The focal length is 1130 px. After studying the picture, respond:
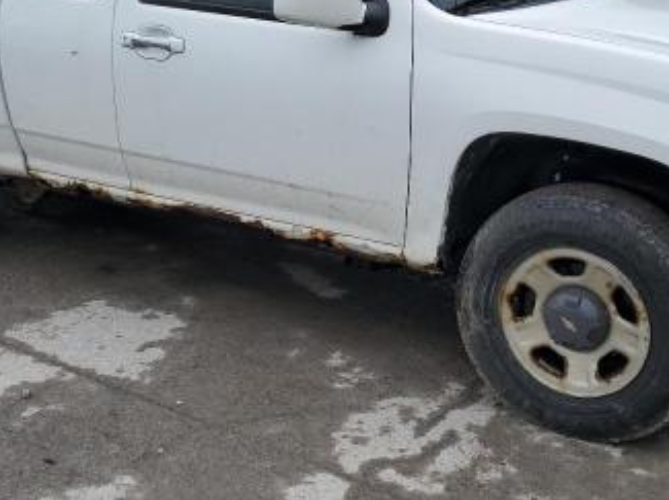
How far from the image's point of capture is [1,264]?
17.7ft

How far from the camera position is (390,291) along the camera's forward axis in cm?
507

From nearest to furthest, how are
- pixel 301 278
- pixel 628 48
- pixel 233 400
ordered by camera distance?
pixel 628 48 < pixel 233 400 < pixel 301 278

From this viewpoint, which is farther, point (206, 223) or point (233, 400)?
point (206, 223)

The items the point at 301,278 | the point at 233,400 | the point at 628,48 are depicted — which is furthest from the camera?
the point at 301,278

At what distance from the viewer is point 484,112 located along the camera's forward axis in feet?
11.7

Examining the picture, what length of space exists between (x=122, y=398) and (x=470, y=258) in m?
1.32

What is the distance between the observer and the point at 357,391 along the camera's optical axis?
4.08 m

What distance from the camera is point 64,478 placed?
3525mm

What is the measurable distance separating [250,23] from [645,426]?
190 cm

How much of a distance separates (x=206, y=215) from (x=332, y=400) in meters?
0.92

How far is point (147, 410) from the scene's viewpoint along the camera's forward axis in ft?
13.0

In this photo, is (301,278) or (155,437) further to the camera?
(301,278)

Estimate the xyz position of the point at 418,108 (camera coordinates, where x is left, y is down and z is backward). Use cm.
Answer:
(-28, -47, -369)

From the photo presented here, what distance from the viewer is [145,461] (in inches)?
142

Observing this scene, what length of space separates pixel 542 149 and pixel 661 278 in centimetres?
62

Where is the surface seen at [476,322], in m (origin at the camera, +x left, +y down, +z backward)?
(-0.47, 0.24, -3.77)

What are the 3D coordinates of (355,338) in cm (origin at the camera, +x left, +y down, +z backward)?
(-8, 35, -456)

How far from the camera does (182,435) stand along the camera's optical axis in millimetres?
3783

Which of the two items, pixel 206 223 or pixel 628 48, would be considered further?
pixel 206 223

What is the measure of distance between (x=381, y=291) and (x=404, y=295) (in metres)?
0.11

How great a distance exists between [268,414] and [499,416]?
784 millimetres

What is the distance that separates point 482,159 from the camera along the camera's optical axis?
371cm
